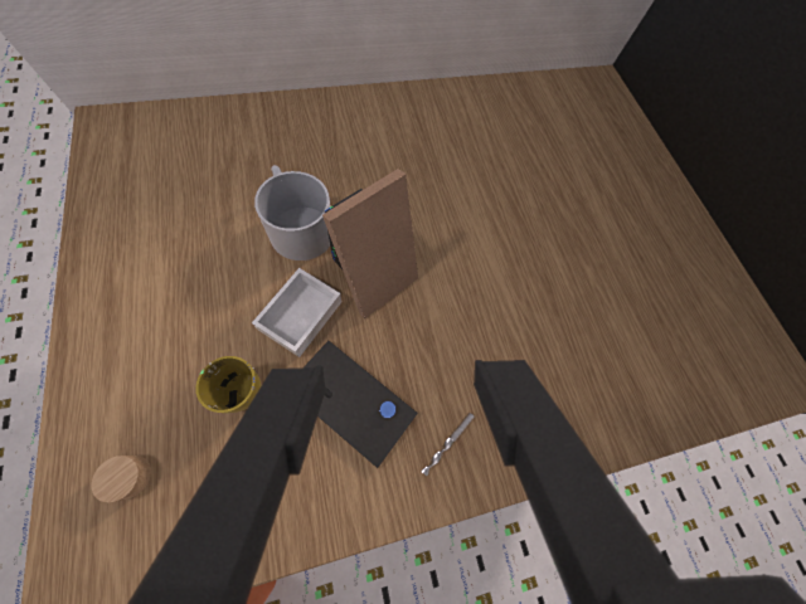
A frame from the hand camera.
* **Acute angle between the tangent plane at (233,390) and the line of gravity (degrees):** 89
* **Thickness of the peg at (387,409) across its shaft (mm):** 18
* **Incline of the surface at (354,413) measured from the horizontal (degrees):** 0
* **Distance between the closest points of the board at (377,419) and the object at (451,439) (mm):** 42
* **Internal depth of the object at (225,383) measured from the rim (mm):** 54
